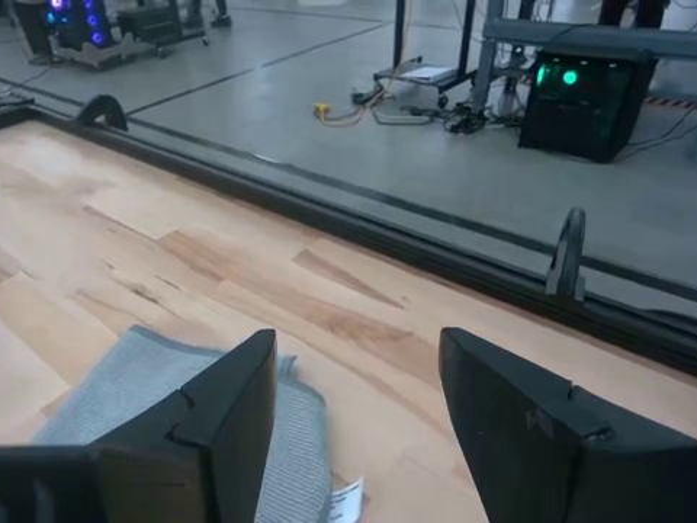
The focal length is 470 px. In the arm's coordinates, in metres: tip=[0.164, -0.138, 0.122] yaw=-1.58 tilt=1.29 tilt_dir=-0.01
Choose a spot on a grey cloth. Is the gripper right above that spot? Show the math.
Grey cloth: at (148, 363)
Going straight down, the gripper lands: below the picture
Error right in the picture ≈ -0.111 m
Error up in the picture ≈ 0.115 m
Picture right, in the arm's axes = (cos(yaw), sin(yaw)) = (cos(-1.58), sin(-1.58)) = (-0.009, -1.000)
Picture up, in the arm's axes = (-sin(yaw), cos(yaw)) = (1.000, -0.009)
Move = error right × picture right + error up × picture up = -0.111 × (-0.009, -1.000) + 0.115 × (1.000, -0.009) = (0.116, 0.110) m
Target = tip + move = (0.164, -0.138) + (0.116, 0.110) = (0.280, -0.028) m
Length of the move = √(0.116² + 0.110²) = 0.160 m
Lined up (within 0.02 m)? 0.160 ≥ 0.02, so no
